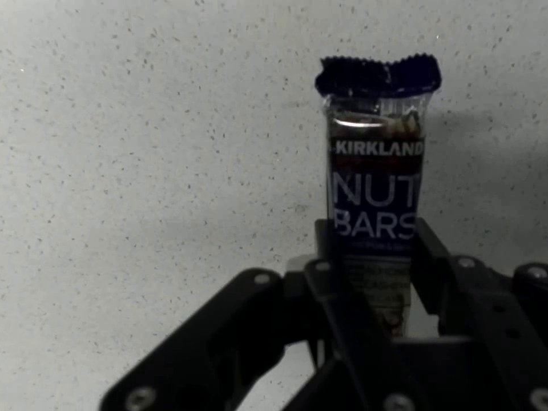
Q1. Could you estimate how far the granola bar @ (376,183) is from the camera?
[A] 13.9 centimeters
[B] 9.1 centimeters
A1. [A] 13.9 centimeters

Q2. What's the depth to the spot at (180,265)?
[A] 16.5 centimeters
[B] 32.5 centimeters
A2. [B] 32.5 centimeters

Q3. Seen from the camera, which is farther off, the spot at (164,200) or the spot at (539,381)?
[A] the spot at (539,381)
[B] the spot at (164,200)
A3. [B] the spot at (164,200)

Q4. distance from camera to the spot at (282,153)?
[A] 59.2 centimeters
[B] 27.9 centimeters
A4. [B] 27.9 centimeters

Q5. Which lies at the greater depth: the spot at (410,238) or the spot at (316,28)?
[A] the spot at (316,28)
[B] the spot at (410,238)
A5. [A] the spot at (316,28)

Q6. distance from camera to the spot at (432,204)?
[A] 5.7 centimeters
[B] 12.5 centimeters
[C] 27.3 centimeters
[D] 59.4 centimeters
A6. [C] 27.3 centimeters

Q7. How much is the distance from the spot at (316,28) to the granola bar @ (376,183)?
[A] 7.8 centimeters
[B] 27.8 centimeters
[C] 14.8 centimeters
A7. [C] 14.8 centimeters

